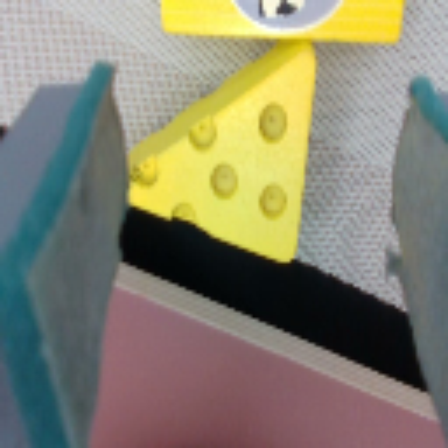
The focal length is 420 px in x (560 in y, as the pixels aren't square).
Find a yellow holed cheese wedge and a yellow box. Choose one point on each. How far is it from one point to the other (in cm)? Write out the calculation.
Yellow holed cheese wedge: pixel (232, 166), depth ~ 13.8 cm
Yellow box: pixel (344, 22), depth ~ 13.9 cm
Offset in the image plane ~ 5.0 cm
Depth offset = 13.9 - 13.8 = 0.1 cm
Distance = sqrt(offset in the image plane**2 + depth offset**2) = sqrt(5.0**2 + 0.1**2) = 5.0 cm
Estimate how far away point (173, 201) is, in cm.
14.0
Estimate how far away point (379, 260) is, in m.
0.180
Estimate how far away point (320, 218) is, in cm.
17.4
